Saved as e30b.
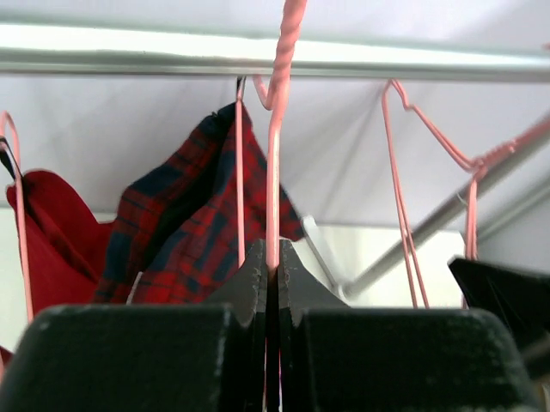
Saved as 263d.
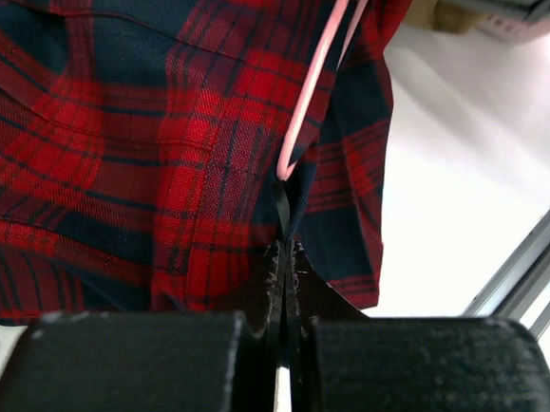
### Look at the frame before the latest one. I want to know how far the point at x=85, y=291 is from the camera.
32.6 centimeters.

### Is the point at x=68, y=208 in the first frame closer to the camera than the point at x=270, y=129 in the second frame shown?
No.

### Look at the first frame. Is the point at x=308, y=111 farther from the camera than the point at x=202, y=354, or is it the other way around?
The point at x=308, y=111.

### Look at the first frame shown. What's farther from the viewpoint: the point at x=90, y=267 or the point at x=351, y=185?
The point at x=351, y=185.

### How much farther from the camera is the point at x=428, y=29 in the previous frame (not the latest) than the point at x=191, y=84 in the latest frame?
22.1 centimeters.

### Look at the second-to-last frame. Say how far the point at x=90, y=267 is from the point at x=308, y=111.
34.7 centimeters.

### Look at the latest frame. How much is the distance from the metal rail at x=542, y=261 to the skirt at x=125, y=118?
30.8 centimeters.

